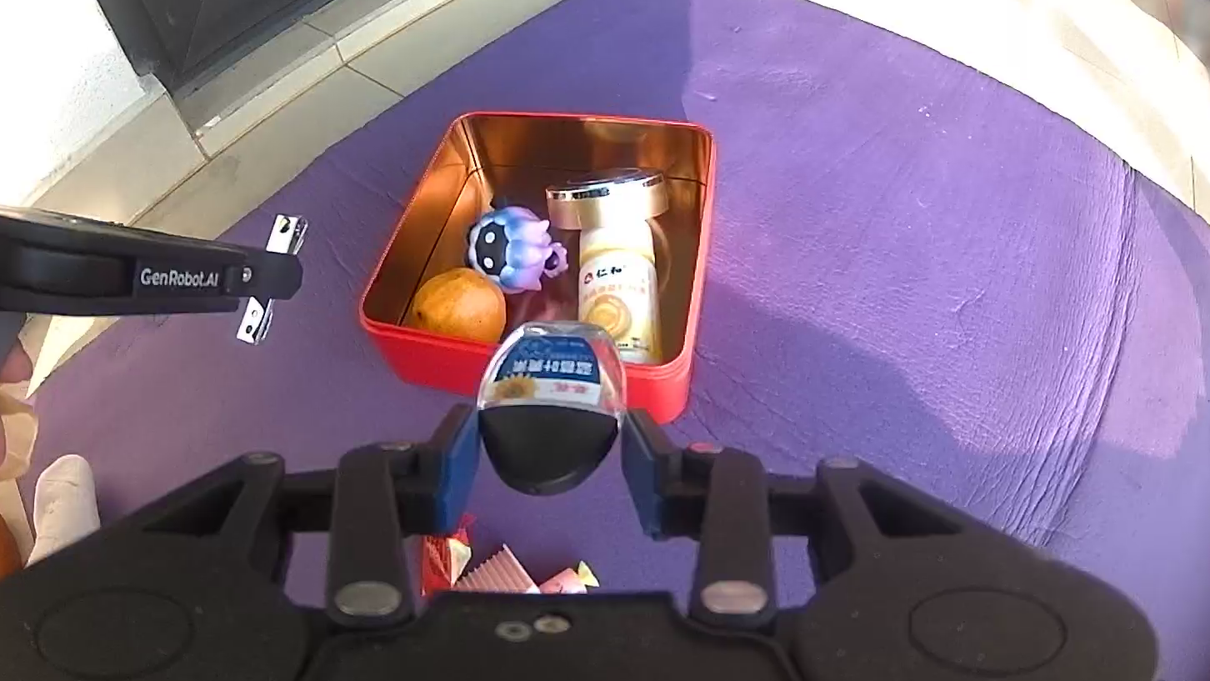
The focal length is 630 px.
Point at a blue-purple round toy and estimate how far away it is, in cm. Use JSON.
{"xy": [513, 250], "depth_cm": 34.7}
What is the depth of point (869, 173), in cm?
41.1
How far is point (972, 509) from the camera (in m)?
0.263
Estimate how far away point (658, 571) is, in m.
0.278
